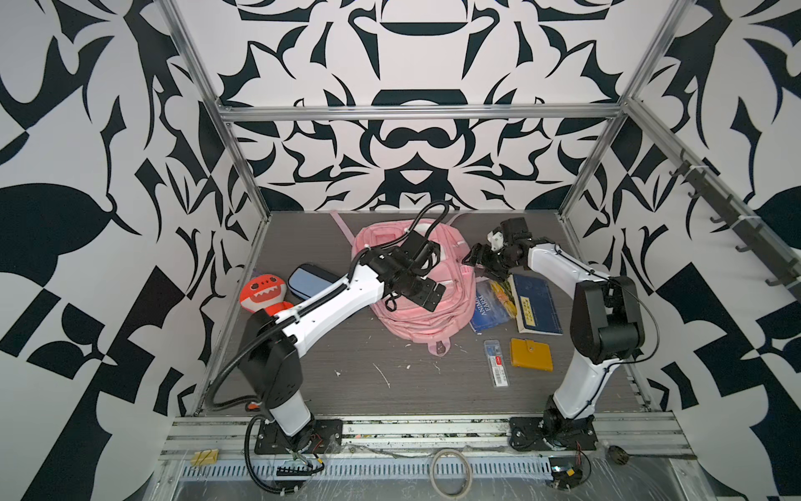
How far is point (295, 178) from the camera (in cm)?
117.0
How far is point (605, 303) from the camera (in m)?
0.560
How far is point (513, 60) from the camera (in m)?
0.867
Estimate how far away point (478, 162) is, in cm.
112.3
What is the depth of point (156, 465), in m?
0.720
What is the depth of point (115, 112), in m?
0.624
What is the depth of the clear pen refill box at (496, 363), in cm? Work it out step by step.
Edge pixels: (490, 339), (502, 387)
Physical size ≈ 12.7 cm
Size in pixels = √((502 - 490)² + (387 - 339)²) = 49 px
Focal length ≈ 320 px
Depth = focal length · physical size / size in pixels = 320 · 12.7 / 49 = 82.9 cm
